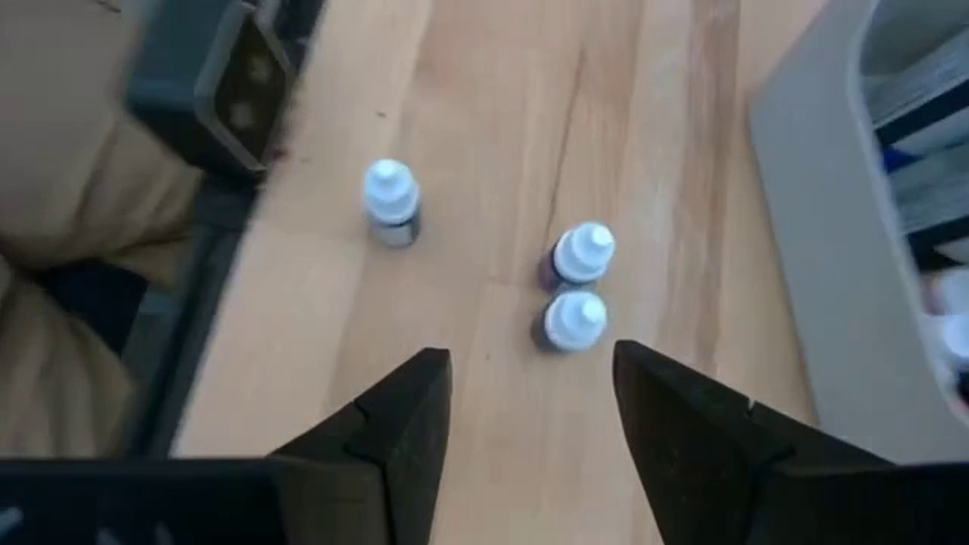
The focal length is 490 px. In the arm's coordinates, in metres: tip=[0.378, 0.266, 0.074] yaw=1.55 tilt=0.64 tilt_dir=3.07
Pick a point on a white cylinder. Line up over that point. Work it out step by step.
White cylinder: at (577, 317)
Where the gripper would land: (509, 379)
Error right in the image ≈ 0.017 m
Error up in the image ≈ 0.015 m
Image right, in the arm's axes = (cos(yaw), sin(yaw)) = (cos(1.55), sin(1.55)) = (0.021, 1.000)
Image up, in the arm's axes = (-sin(yaw), cos(yaw)) = (-1.000, 0.021)
Move = error right × image right + error up × image up = 0.017 × (0.021, 1.000) + 0.015 × (-1.000, 0.021) = (-0.015, 0.017) m
Target = tip + move = (0.378, 0.266) + (-0.015, 0.017) = (0.363, 0.283) m
Length of the move = √((-0.015)² + 0.017²) = 0.023 m
Already lined up (within 0.02 m)? 0.023 ≥ 0.02, so no
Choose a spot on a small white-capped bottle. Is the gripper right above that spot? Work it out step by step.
Small white-capped bottle: at (391, 191)
Where the gripper would land: (509, 379)
Error right in the image ≈ -0.039 m
Error up in the image ≈ 0.052 m
Image right, in the arm's axes = (cos(yaw), sin(yaw)) = (cos(1.55), sin(1.55)) = (0.021, 1.000)
Image up, in the arm's axes = (-sin(yaw), cos(yaw)) = (-1.000, 0.021)
Move = error right × image right + error up × image up = -0.039 × (0.021, 1.000) + 0.052 × (-1.000, 0.021) = (-0.053, -0.038) m
Target = tip + move = (0.378, 0.266) + (-0.053, -0.038) = (0.325, 0.228) m
Length of the move = √((-0.053)² + (-0.038)²) = 0.065 m
Lined up (within 0.02 m)? 0.065 ≥ 0.02, so no
